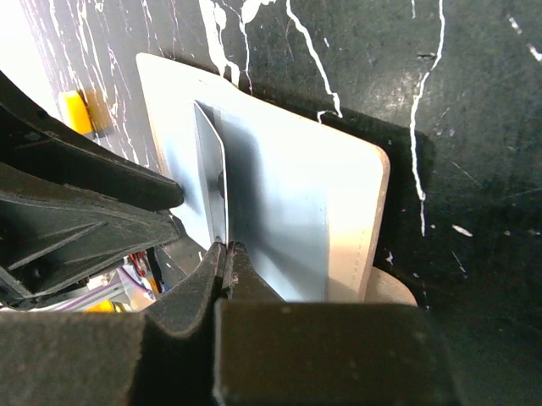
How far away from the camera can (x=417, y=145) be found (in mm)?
89

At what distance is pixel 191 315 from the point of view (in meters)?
0.07

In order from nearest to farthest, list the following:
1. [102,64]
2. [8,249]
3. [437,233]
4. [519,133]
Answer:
[519,133] < [437,233] < [8,249] < [102,64]

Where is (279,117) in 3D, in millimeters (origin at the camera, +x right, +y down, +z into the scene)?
(2, -28, 119)

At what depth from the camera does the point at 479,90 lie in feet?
0.24

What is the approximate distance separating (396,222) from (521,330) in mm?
36

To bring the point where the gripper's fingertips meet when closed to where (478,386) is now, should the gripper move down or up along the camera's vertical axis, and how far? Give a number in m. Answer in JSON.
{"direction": "down", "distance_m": 0.030}

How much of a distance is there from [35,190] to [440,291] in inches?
6.07

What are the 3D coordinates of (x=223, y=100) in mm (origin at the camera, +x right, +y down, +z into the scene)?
(-18, -39, 140)

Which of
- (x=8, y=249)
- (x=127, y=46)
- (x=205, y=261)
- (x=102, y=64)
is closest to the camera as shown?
(x=205, y=261)

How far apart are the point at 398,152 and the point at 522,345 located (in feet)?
0.17

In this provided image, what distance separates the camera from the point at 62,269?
179mm

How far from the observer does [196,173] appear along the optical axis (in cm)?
18.2

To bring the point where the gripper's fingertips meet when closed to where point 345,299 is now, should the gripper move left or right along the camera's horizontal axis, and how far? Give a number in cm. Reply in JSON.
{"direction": "right", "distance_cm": 4.2}

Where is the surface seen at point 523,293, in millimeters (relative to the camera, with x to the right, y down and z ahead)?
(54, 19, 82)

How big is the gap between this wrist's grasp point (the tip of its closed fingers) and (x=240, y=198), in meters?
0.02

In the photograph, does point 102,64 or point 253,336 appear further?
point 102,64

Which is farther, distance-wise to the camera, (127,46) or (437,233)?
(127,46)

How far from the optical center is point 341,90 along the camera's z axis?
101 mm

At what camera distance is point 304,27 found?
10.3cm

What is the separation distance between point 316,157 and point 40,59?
631 mm

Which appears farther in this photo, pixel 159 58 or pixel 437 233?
pixel 159 58

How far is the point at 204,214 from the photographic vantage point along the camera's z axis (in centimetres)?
19.2

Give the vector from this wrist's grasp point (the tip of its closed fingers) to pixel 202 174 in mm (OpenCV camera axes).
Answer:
(-15, -33, 28)

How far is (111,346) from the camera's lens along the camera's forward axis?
32 millimetres

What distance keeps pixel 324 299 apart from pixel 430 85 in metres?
0.08
